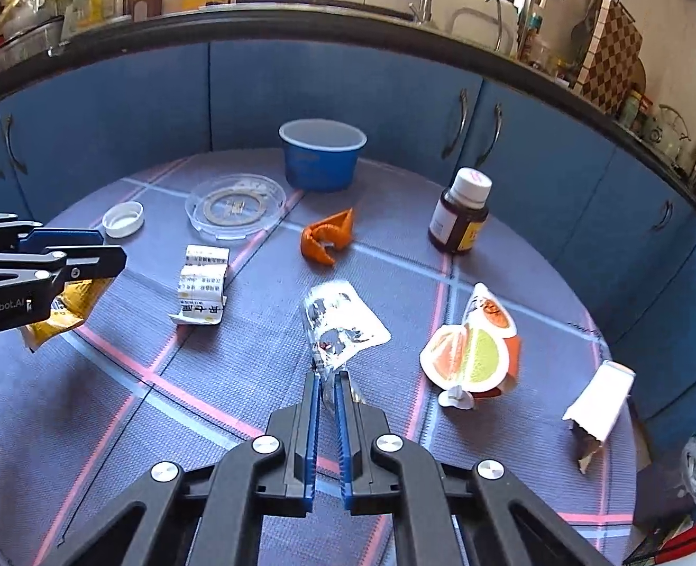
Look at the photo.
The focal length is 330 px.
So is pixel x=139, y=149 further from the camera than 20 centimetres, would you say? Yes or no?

Yes.

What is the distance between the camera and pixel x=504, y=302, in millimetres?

Approximately 247 millimetres.

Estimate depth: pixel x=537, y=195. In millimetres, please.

Its depth is about 535 millimetres.

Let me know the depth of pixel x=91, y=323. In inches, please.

6.6 inches from the camera.

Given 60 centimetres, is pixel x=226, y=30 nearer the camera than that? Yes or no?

Yes.

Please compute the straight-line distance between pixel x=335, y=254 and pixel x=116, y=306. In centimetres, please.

Somewhere around 16.8 centimetres.

